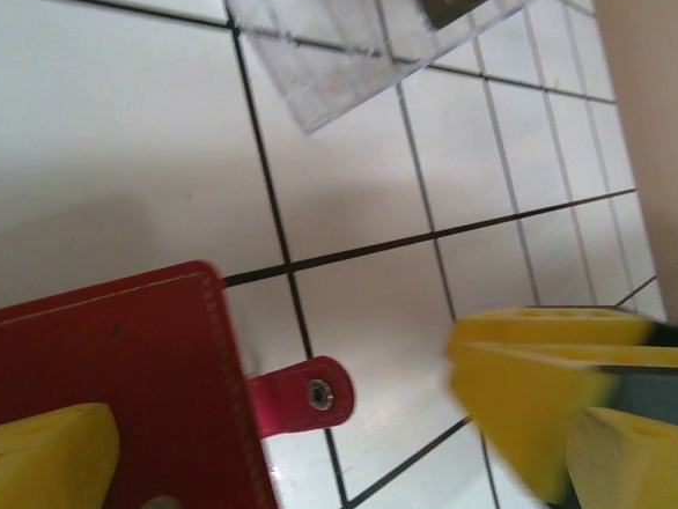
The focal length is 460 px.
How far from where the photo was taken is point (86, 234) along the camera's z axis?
0.449 ft

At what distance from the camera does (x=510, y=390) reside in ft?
0.37

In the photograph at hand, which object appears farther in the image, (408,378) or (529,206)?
(529,206)

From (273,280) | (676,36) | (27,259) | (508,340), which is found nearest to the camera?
(27,259)

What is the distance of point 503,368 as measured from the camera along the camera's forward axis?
115 mm

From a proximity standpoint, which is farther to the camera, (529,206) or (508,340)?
(529,206)

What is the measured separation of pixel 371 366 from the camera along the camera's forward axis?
0.672ft

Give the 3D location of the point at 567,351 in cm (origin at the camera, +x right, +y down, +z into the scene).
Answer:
(5.8, 2.5, 11.7)

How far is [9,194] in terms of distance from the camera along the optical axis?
0.13m

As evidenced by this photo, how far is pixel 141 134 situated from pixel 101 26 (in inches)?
1.47

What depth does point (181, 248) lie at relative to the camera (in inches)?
6.14

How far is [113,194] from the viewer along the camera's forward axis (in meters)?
0.14

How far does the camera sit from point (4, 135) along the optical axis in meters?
0.13

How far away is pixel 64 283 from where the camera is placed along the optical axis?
0.429 ft

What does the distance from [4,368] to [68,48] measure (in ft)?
0.33

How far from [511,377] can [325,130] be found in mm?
140

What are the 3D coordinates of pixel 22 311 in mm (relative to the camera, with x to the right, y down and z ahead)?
(-75, 14, 106)

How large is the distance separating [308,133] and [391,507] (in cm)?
16.9

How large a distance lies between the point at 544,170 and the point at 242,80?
26.8cm

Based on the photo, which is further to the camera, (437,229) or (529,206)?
(529,206)

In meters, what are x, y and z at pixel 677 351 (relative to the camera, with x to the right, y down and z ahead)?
(0.087, 0.025, 0.117)

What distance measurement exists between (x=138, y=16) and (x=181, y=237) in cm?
7.9

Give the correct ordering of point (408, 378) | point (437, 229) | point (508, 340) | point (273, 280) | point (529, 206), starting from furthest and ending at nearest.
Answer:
point (529, 206), point (437, 229), point (408, 378), point (273, 280), point (508, 340)
